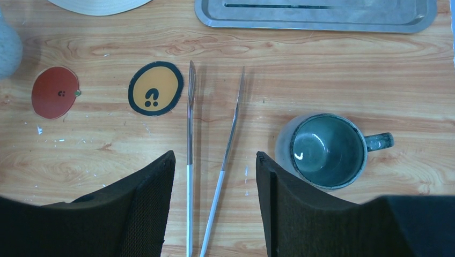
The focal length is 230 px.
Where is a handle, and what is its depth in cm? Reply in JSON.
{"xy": [380, 141], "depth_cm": 24.7}
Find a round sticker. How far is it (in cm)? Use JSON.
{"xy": [155, 88], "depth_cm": 35.5}
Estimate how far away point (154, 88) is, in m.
0.356
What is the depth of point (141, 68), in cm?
36.1
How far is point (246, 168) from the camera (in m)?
0.330
